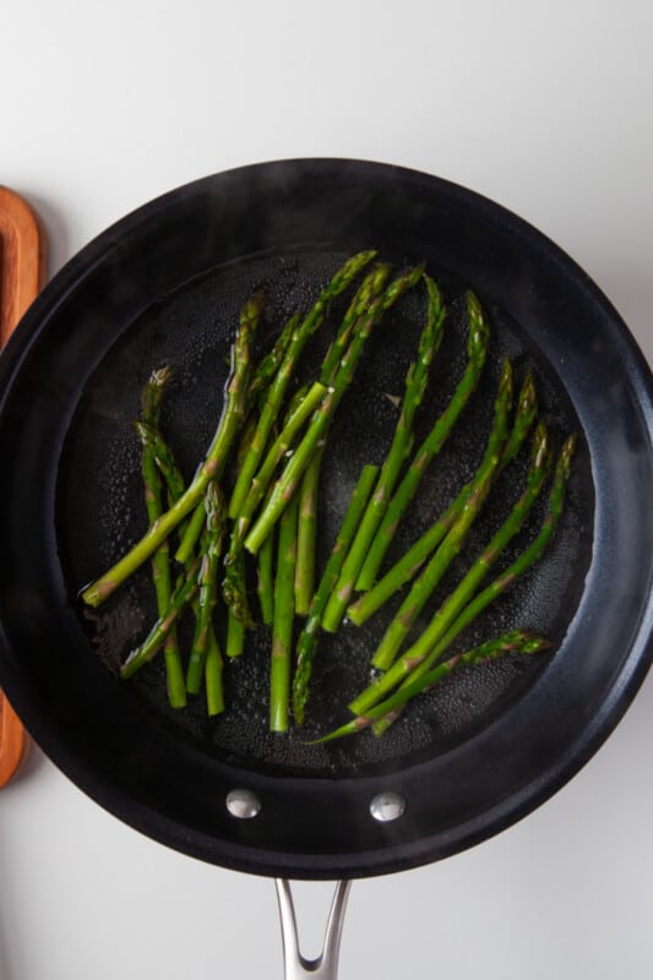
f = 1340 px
the asparagus spear seen at (317, 456) depth (from camera) (cm) = 59.0
pixel (581, 794) depth from viewpoint (cm) = 61.8
the purple-tinged asparagus stem seen at (391, 459) camera range (cm) = 58.5
distance camera to pixel (627, 784) (cm) = 61.5
pixel (120, 598) distance from lens (cm) = 59.6
